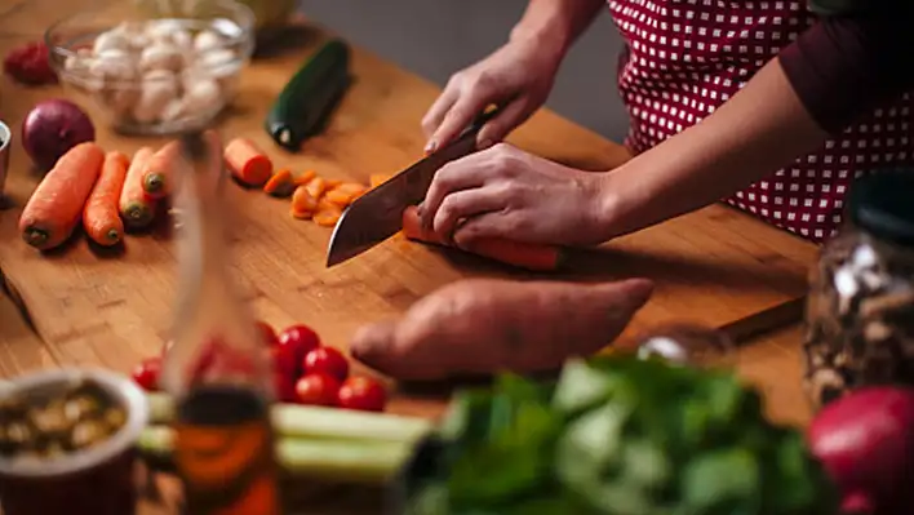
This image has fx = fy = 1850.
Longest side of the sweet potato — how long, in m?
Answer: Approximately 0.20 m
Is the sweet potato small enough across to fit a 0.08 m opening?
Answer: Yes
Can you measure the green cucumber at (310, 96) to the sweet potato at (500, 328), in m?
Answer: Approximately 0.53 m
